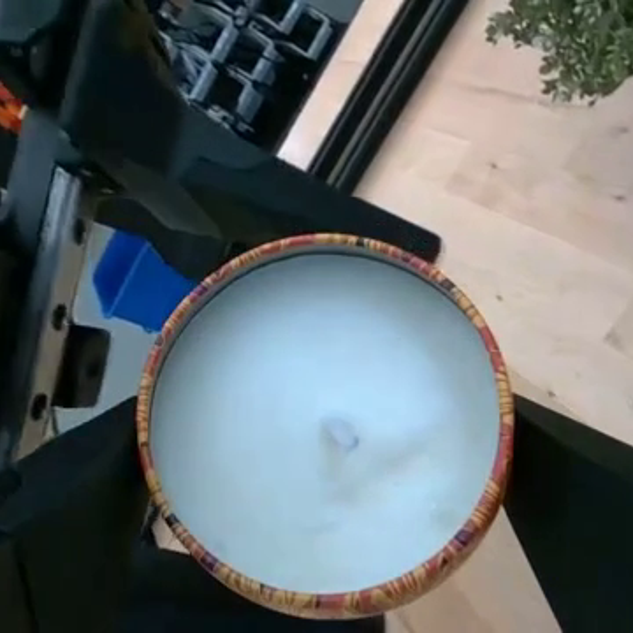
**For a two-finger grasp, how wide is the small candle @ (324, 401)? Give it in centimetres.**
5.3

